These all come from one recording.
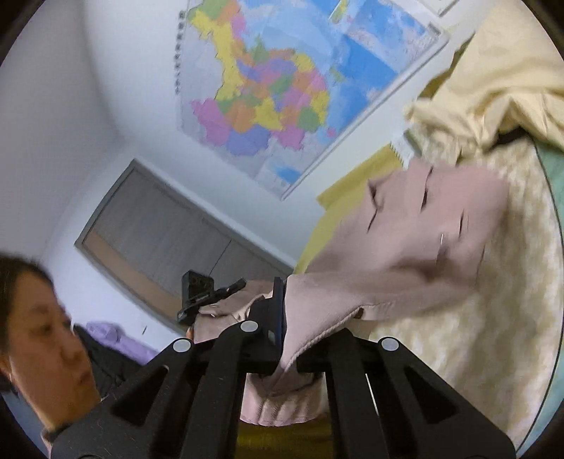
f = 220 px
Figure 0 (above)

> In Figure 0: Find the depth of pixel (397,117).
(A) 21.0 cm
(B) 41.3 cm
B
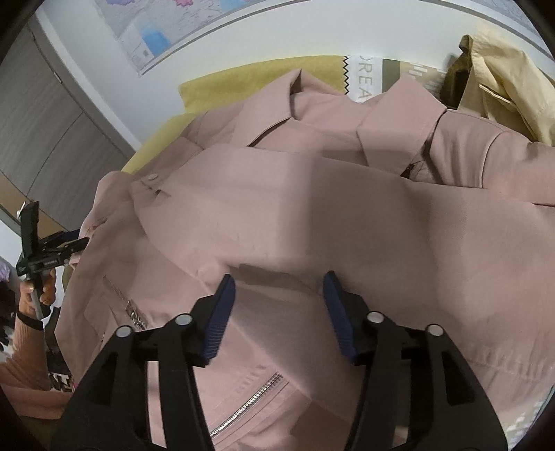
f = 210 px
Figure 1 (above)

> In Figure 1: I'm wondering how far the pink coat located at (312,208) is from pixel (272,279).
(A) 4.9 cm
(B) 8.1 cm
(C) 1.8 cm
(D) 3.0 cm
A
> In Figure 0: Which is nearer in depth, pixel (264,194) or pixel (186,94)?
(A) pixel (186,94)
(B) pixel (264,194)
A
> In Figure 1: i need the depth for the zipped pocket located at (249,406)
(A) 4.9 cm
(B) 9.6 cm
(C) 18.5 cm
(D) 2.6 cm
B
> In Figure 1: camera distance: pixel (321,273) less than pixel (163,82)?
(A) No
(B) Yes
B
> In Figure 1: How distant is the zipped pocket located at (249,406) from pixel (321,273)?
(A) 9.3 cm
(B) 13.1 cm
A
